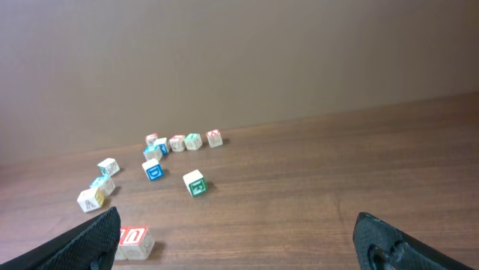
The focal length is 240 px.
The fingertips would draw level with the arch-letter cube located at (90, 199) after a forward move of 11 inches.
To center on the arch-letter cube located at (90, 199), the arm must translate left.
